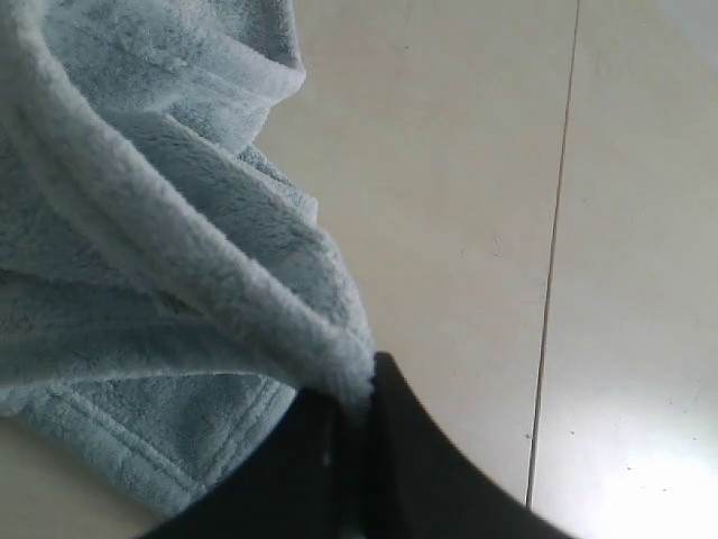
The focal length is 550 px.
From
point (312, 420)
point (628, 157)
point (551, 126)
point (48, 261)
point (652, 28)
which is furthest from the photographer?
point (652, 28)

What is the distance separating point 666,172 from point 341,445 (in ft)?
2.039

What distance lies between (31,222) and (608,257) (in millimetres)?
468

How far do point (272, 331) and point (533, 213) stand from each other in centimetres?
38.4

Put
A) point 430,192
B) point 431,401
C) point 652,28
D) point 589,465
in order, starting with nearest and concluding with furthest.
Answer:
point 431,401
point 430,192
point 589,465
point 652,28

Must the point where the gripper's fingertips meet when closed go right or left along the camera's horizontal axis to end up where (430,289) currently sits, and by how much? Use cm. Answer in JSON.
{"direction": "right", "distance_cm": 5.1}

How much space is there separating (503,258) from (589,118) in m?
0.200

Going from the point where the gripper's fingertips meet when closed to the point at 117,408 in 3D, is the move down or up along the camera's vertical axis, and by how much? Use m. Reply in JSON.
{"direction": "down", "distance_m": 0.039}

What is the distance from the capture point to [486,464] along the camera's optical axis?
15.08 inches

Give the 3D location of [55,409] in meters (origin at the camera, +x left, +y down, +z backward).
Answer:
(0.124, 0.068, -0.231)

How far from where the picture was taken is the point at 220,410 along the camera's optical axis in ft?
0.866

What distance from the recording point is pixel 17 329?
21.2 cm

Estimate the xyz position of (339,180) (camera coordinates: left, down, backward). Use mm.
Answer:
(11, -41, -344)

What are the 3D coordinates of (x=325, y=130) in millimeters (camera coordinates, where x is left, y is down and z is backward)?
(19, -71, -344)

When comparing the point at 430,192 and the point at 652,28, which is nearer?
the point at 430,192

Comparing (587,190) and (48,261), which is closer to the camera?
(48,261)

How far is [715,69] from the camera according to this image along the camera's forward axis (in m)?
0.733

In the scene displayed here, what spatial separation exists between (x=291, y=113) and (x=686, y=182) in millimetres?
510

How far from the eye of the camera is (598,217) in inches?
20.16

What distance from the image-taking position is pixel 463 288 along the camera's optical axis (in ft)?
1.296

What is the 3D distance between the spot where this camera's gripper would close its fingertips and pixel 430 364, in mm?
255

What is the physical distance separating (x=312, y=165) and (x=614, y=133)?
363mm

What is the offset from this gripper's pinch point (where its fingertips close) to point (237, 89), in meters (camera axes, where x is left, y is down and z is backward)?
(0.060, -0.112, -0.163)

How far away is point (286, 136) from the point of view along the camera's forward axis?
1.071 feet

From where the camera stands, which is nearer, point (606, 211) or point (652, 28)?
point (606, 211)

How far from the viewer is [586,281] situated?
1.593 feet

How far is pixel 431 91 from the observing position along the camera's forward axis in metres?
0.406
